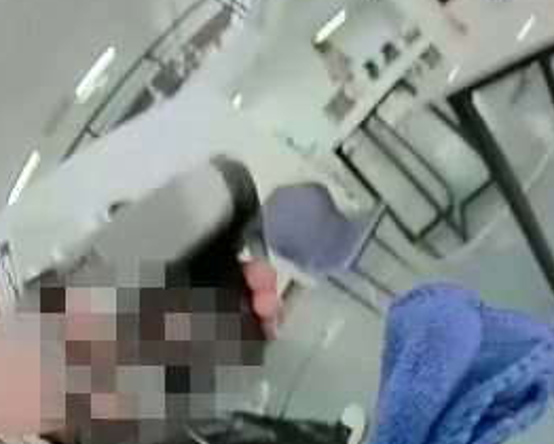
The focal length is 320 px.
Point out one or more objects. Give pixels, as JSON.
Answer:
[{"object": "cloth", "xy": [434, 398]}]

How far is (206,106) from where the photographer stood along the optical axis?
372.1 centimetres

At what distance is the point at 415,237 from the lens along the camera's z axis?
5.548ft

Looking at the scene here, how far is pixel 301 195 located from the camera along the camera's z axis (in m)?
1.68

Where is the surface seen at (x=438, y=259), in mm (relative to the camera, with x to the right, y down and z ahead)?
(790, 159, 1452)

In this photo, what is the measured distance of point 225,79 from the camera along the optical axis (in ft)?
18.99

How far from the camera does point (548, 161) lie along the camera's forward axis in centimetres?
117.1

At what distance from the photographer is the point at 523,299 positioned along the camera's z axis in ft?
2.79

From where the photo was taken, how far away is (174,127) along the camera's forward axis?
3.56 metres

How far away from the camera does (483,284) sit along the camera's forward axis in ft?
3.55

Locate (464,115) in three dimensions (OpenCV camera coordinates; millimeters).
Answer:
(334, -225, 550)
